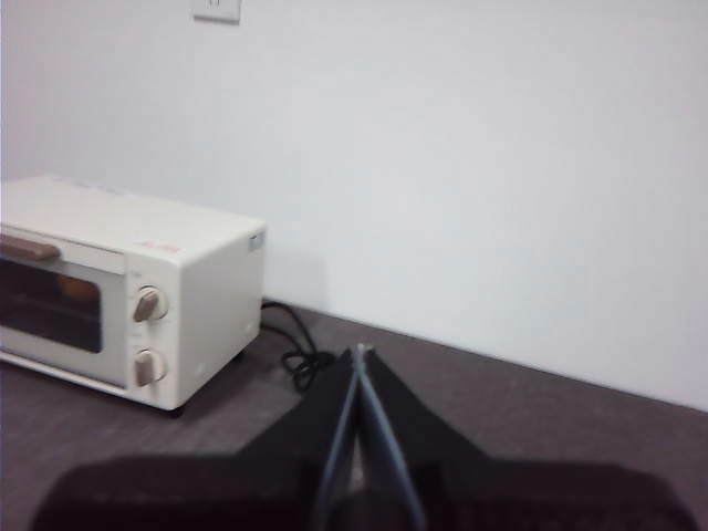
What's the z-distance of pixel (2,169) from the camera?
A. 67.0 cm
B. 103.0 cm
B.
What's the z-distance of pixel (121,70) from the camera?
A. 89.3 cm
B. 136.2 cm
A.
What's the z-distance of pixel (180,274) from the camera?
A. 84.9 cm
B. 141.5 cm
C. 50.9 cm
C.
